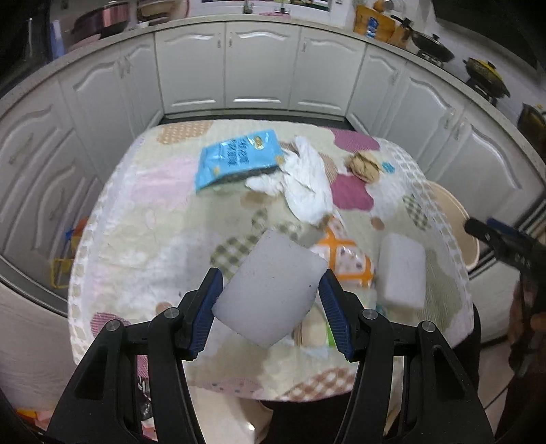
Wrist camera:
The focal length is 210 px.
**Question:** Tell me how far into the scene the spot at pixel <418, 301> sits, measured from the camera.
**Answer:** approximately 16.6 cm

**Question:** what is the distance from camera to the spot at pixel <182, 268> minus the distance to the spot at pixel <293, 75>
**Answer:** approximately -95.2 cm

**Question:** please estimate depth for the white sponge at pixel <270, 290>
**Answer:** approximately 10.1 cm

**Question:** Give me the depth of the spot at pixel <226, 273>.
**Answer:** approximately 20.3 cm

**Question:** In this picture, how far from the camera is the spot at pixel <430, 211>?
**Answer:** approximately 28.6 cm

